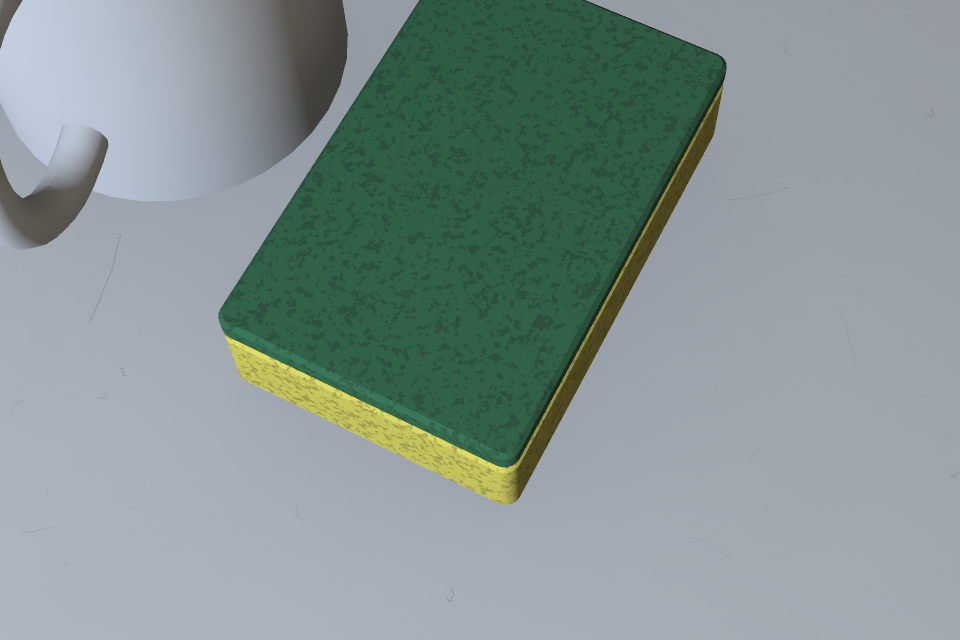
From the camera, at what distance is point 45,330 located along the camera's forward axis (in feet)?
1.179

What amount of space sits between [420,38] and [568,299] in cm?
6.8

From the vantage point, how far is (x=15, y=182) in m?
0.375

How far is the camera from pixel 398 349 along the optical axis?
324mm

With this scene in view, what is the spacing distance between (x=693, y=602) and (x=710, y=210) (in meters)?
0.087

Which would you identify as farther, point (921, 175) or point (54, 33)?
point (921, 175)

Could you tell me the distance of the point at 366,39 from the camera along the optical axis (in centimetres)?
38.9

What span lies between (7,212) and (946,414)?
18.9cm

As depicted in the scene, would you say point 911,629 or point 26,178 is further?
point 26,178

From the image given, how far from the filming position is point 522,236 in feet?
1.096

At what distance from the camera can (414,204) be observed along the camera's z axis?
1.108ft

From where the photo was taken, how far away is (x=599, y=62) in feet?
1.152

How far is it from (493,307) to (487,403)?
0.020 metres

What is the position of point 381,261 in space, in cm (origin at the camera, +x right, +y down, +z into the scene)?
(-1.9, -1.1, 33.3)

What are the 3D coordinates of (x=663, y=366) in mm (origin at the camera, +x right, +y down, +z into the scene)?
(38, 10, 352)

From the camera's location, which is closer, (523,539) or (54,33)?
(54,33)

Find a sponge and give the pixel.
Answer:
[475, 230]

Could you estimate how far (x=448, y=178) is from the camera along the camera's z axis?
1.116 ft
